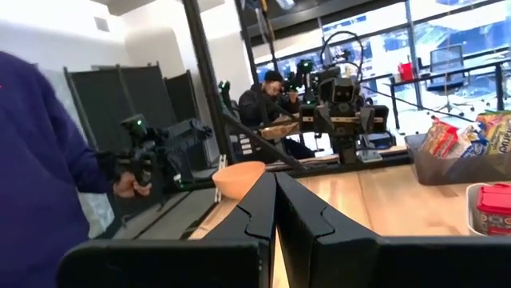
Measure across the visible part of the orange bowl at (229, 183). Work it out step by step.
Actual span: about 12.5 cm
Edge pixels: (221, 192), (252, 161)
Span in the image = sqrt((252 - 221)^2 + (192 - 161)^2) = 44 px
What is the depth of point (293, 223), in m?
0.075
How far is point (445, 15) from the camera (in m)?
4.006
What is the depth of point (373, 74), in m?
4.435
